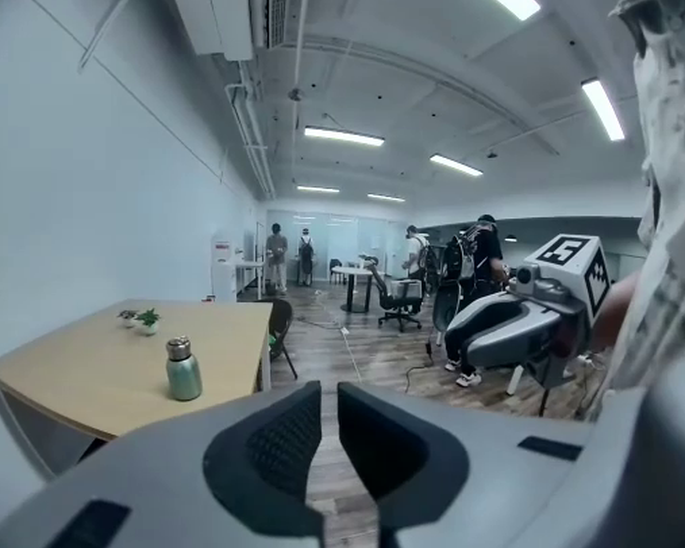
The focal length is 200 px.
The point at (142, 240) is further than the point at (250, 354) by how much? Tell me briefly.
The gap is 1.7 feet.

What's nearer the camera in this picture, the point at (508, 180) or the point at (387, 361)? Tell me briefly.
The point at (387, 361), by the look of it.

Which of these two is further from the camera: the point at (499, 384), the point at (188, 408)? Tell me briefly.
My answer is the point at (499, 384).

How far does the camera sit from the point at (261, 137)? Tell me briefly.
Roughly 8.7 feet from the viewpoint.

